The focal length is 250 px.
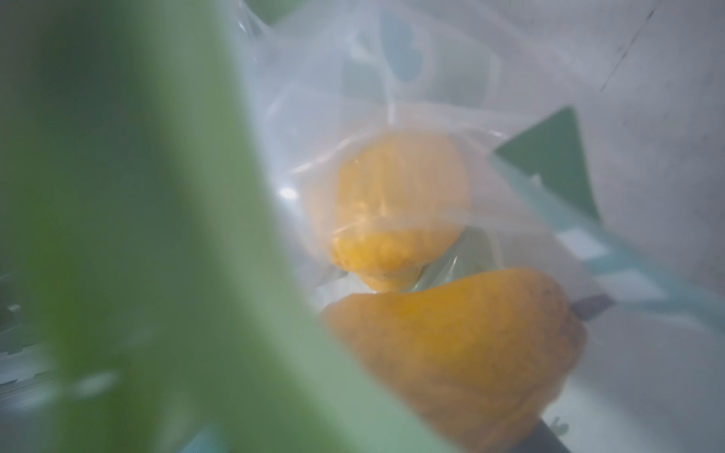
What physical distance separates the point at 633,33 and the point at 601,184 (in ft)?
0.152

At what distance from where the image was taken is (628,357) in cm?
9.1

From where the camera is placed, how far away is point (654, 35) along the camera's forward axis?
0.268ft

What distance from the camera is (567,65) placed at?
0.097 meters

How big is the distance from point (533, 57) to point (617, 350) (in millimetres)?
111

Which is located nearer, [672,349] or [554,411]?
[672,349]

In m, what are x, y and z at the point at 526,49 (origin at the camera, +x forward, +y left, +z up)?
(0.104, -0.063, 0.071)

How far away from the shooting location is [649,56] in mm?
83

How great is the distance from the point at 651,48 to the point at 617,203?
4.7 centimetres

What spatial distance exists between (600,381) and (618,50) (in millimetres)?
112

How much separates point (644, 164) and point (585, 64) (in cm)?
4.0

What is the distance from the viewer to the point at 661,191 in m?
0.084

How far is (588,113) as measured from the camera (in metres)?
0.094

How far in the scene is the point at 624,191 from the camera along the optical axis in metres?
0.090

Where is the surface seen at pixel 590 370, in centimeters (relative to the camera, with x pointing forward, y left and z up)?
(9.9, -8.4, -5.0)

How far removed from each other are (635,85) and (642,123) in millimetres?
12

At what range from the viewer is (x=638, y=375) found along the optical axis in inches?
3.53

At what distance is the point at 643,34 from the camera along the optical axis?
83mm

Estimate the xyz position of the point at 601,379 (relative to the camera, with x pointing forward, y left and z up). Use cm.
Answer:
(9.7, -8.7, -5.2)

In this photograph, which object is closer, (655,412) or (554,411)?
(655,412)
